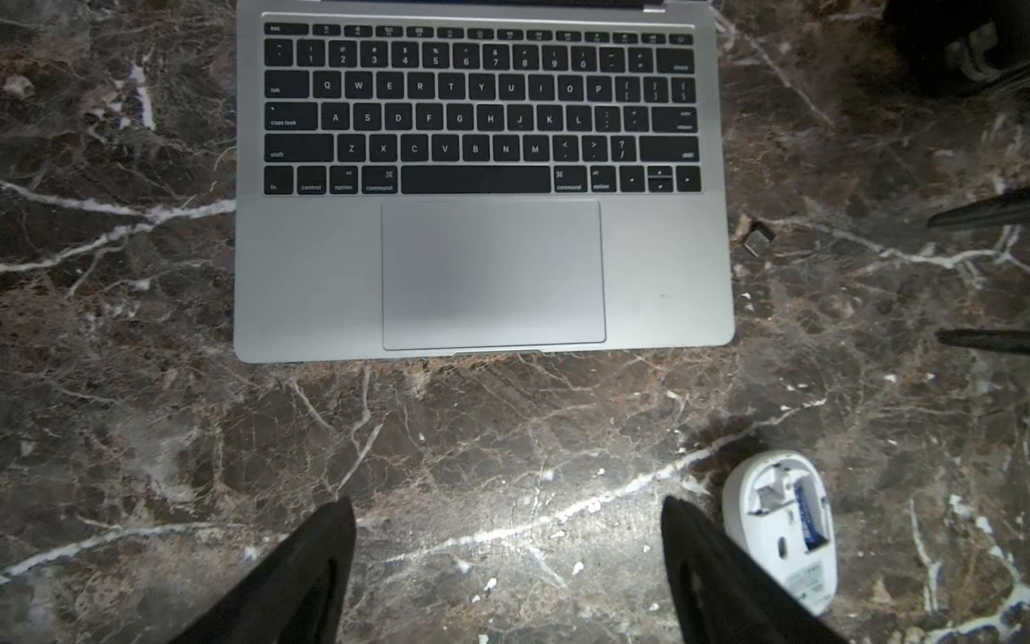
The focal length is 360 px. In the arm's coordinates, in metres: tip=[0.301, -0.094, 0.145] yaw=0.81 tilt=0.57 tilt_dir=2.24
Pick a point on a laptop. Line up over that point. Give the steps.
Laptop: pixel (480, 193)
Going straight down, the gripper lands at: (487, 419)
Gap right in the picture ≈ -0.005 m
Gap up in the picture ≈ 0.132 m
Picture right, in the arm's axes = (cos(yaw), sin(yaw)) = (cos(0.81), sin(0.81)) = (0.689, 0.724)
Picture up, in the arm's axes = (-sin(yaw), cos(yaw)) = (-0.724, 0.689)
Move = gap right * picture right + gap up * picture up = -0.005 * (0.689, 0.724) + 0.132 * (-0.724, 0.689) = (-0.099, 0.087) m
Goal = tip + move = (0.301, -0.094) + (-0.099, 0.087) = (0.202, -0.007) m
Length of the move = sqrt((-0.099)^2 + 0.087^2) = 0.132 m
Lined up before moving (within 0.02 m)? 0.132 >= 0.02, so no
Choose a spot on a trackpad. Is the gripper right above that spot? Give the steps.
Trackpad: pixel (491, 269)
Going straight down, the gripper lands at: (487, 419)
Gap right in the picture ≈ 0.001 m
Gap up in the picture ≈ 0.087 m
Picture right, in the arm's axes = (cos(yaw), sin(yaw)) = (cos(0.81), sin(0.81)) = (0.689, 0.724)
Picture up, in the arm's axes = (-sin(yaw), cos(yaw)) = (-0.724, 0.689)
Move = gap right * picture right + gap up * picture up = 0.001 * (0.689, 0.724) + 0.087 * (-0.724, 0.689) = (-0.062, 0.061) m
Goal = tip + move = (0.301, -0.094) + (-0.062, 0.061) = (0.239, -0.033) m
Length of the move = sqrt((-0.062)^2 + 0.061^2) = 0.087 m
Lined up (within 0.02 m)? 0.087 >= 0.02, so no
